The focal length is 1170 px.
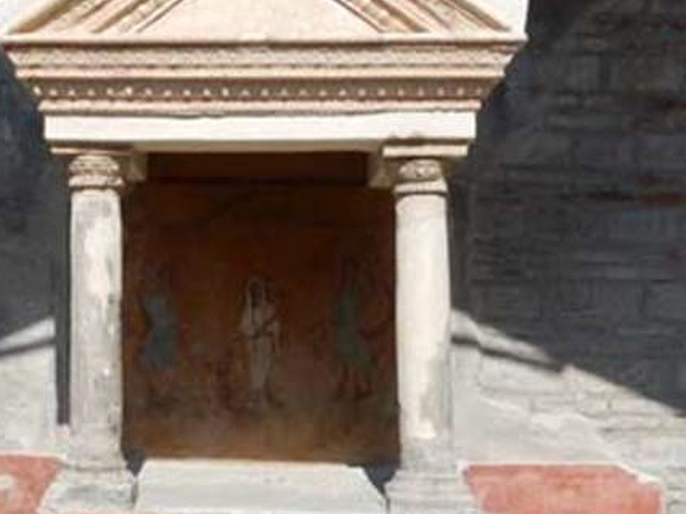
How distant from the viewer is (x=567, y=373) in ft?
13.4

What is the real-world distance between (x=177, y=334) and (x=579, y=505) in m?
1.50

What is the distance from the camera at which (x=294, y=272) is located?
4.09 metres

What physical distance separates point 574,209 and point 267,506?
1.56 metres

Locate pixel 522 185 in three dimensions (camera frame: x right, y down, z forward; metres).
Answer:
(0.60, -0.23, 4.10)

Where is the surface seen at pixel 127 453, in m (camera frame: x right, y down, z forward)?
(-0.74, 0.67, 3.92)

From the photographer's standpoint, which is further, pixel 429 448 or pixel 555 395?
pixel 555 395

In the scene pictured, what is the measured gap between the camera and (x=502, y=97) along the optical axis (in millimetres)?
4093

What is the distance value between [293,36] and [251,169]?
96cm

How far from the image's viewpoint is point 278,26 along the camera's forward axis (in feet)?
10.4

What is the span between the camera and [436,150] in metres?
3.23

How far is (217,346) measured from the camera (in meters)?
4.05

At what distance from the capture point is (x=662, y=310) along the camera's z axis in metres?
4.13

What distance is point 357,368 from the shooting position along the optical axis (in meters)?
4.08

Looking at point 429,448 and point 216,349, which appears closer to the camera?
point 429,448

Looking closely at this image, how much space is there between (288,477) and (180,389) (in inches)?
20.6

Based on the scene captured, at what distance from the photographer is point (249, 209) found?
13.3 feet

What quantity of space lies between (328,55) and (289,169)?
928 mm

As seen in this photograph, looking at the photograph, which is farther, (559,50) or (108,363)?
(559,50)

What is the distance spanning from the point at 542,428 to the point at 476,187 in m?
0.86

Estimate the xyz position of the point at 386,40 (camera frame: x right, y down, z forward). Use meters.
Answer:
(0.11, -0.55, 3.14)
